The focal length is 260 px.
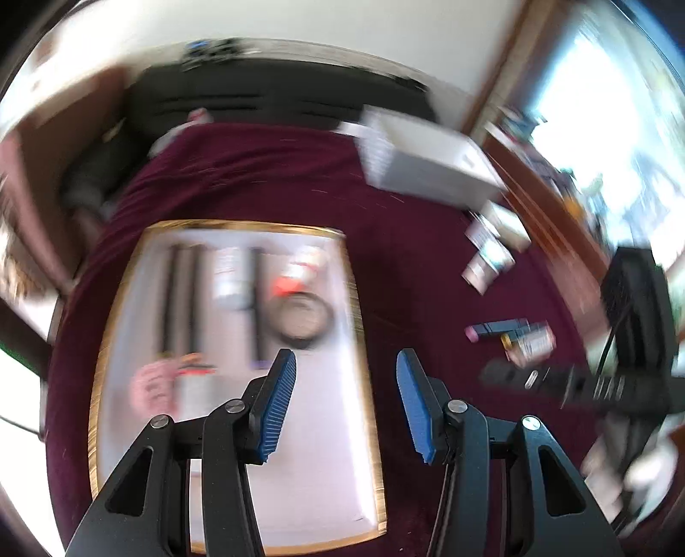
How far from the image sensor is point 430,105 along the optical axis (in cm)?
122.7

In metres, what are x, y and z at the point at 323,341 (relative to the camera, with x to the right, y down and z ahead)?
(-0.019, 0.049, 0.259)

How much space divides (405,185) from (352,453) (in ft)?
1.46

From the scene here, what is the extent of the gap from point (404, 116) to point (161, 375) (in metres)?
0.63

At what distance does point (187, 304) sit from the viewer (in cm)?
23.5

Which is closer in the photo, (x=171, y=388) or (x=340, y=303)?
(x=171, y=388)

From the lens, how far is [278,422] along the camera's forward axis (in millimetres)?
80

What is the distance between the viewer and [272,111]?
1.06 m

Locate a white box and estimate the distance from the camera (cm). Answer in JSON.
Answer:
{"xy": [428, 159], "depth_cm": 40.4}

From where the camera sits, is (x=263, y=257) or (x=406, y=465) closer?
(x=406, y=465)

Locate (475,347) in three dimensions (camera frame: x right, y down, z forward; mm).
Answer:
(173, 73, 309)

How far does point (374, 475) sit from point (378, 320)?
0.17 m

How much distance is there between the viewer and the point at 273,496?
0.16 m

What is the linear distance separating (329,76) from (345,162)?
3.253 ft

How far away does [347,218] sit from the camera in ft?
1.27

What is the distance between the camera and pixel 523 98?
90.6 centimetres

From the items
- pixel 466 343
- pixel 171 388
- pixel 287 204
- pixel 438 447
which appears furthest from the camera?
pixel 287 204

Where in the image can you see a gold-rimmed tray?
[362, 326]

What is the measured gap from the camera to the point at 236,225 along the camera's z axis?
0.891 feet
